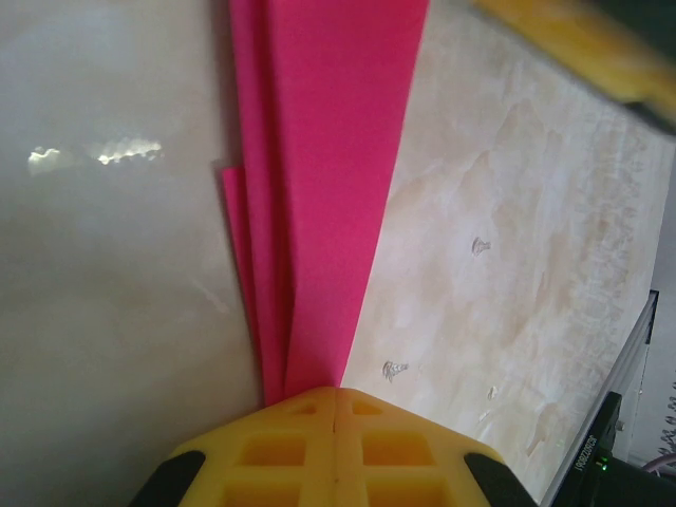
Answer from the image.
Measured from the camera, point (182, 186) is 6 cm away.
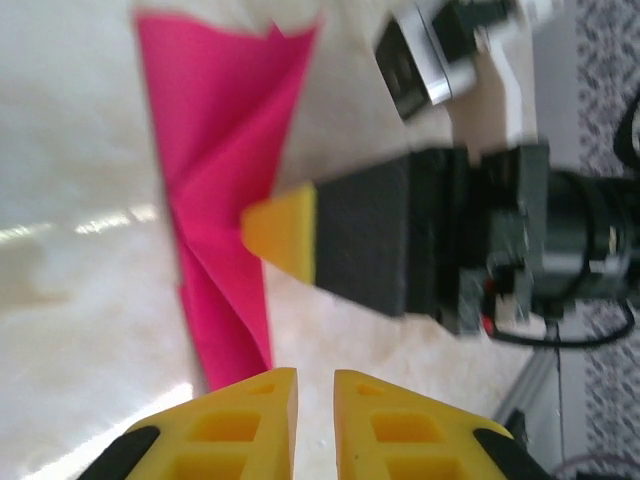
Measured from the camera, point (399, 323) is 27 cm away.
